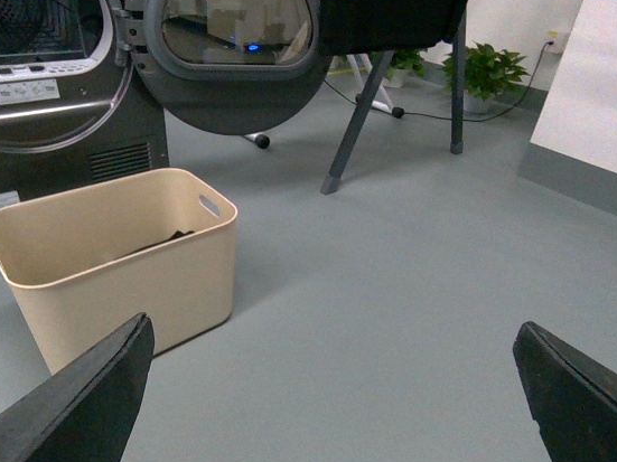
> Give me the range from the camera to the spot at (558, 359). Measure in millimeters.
87 millimeters
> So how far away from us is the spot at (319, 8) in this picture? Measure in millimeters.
1136 millimeters
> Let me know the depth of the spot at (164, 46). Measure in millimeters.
1005 millimeters
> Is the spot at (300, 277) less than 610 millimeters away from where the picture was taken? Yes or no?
no
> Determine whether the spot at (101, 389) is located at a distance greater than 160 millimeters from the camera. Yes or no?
no
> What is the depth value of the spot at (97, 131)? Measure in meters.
1.046 meters
